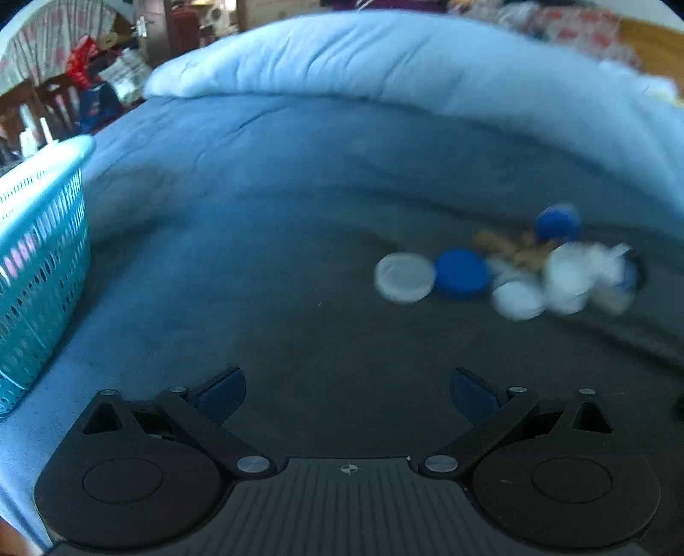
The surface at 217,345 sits 20.2 cm from the camera.
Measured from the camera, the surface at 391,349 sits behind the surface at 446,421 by 3.4 cm.
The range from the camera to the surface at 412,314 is 21.8 cm.
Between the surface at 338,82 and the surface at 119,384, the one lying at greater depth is the surface at 338,82.
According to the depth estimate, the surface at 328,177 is 34.6 cm from the camera.
